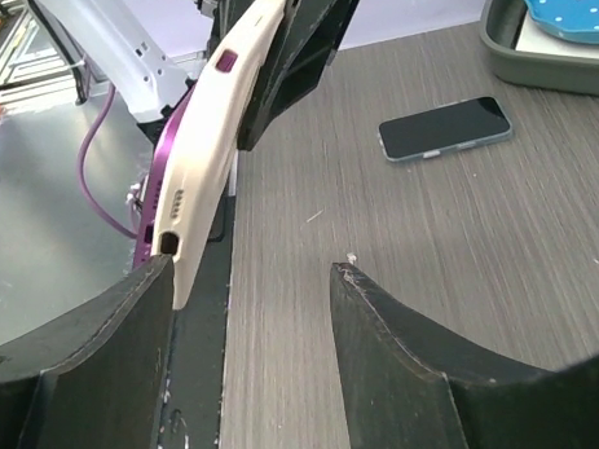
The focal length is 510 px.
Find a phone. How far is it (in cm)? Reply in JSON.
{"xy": [468, 123], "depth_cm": 61.6}
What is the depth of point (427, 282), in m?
0.51
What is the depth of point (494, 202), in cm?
54.4
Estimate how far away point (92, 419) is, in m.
0.08
